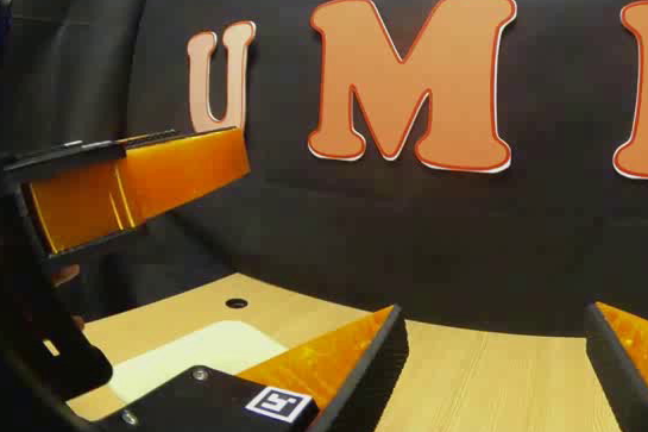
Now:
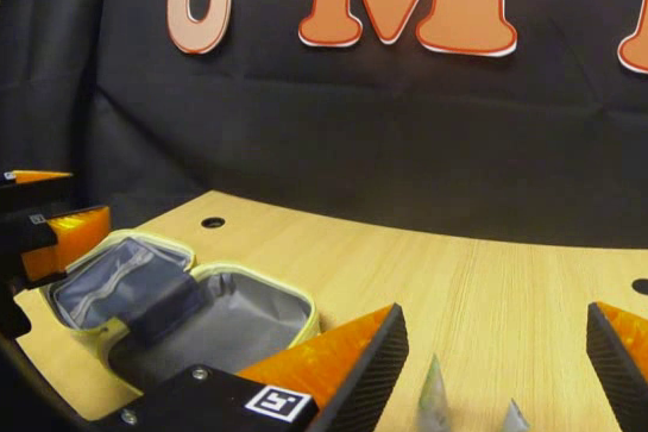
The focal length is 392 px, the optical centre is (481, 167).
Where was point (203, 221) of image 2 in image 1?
[228, 301]
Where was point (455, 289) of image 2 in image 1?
[459, 377]
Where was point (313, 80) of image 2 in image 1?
[325, 187]
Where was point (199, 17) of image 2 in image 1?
[218, 116]
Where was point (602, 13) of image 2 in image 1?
[595, 118]
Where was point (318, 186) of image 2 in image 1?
[334, 282]
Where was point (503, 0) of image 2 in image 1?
[495, 116]
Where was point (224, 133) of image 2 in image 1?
[246, 227]
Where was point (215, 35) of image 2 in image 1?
[234, 136]
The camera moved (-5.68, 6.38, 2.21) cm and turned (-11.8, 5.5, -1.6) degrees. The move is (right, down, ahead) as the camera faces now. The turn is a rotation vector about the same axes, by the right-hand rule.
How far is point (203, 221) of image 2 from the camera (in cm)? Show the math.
Same point in image 1: (228, 301)
Lens distortion: too large to triangulate
Estimated depth ~ 64.1 cm
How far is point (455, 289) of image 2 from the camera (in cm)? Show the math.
Same point in image 1: (459, 377)
Lens distortion: too large to triangulate
Estimated depth ~ 56.8 cm
